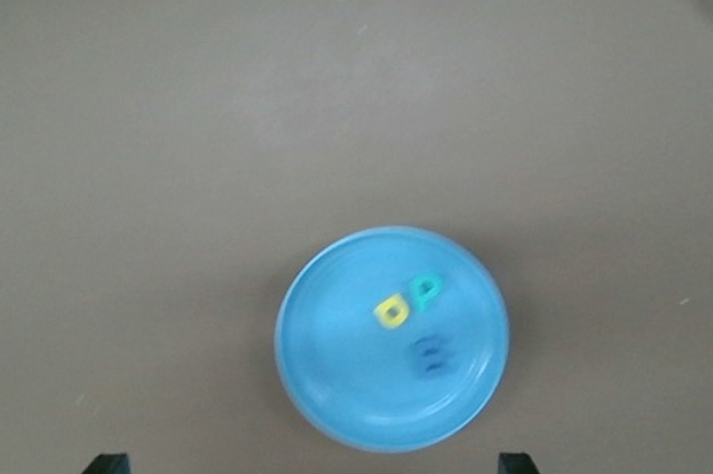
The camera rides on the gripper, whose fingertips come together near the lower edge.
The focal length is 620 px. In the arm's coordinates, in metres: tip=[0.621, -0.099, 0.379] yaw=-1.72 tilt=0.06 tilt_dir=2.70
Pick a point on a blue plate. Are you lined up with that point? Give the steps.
Blue plate: at (391, 325)
Spot straight below the gripper: (351, 243)
Gap right in the image ≈ 0.033 m
Gap up in the image ≈ -0.077 m
Image right, in the arm's axes = (cos(yaw), sin(yaw)) = (cos(-1.72), sin(-1.72)) = (-0.149, -0.989)
Image up, in the arm's axes = (-sin(yaw), cos(yaw)) = (0.989, -0.149)
Move = gap right * image right + gap up * image up = 0.033 * (-0.149, -0.989) + (-0.077) * (0.989, -0.149) = (-0.081, -0.021) m
Target = tip + move = (0.621, -0.099) + (-0.081, -0.021) = (0.540, -0.120) m
Length of the move = sqrt((-0.081)^2 + (-0.021)^2) = 0.084 m
Lined up (within 0.02 m)? 0.084 >= 0.02, so no
